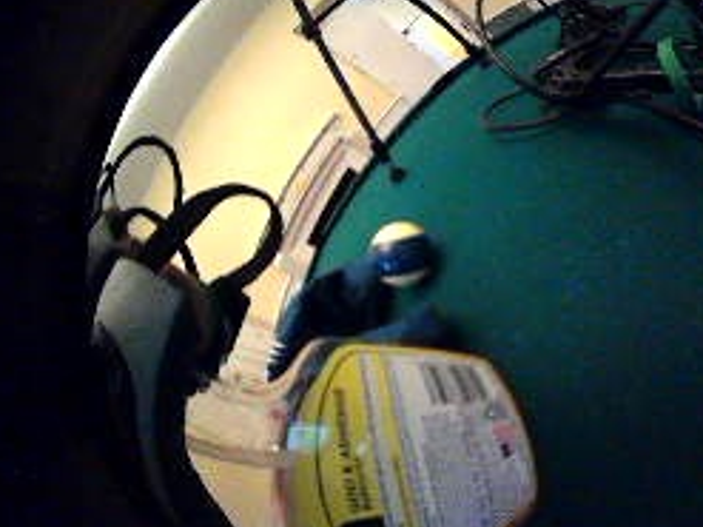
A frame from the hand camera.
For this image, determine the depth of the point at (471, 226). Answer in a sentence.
The estimated depth of the point at (471, 226) from the camera is 184 mm.

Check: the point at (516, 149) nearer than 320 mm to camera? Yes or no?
Yes

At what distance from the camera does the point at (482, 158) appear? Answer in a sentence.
The distance from the camera to the point at (482, 158) is 221 mm.

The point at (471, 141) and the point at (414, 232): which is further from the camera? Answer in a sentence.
Seen from the camera, of the point at (471, 141) and the point at (414, 232) the further one is the point at (471, 141).

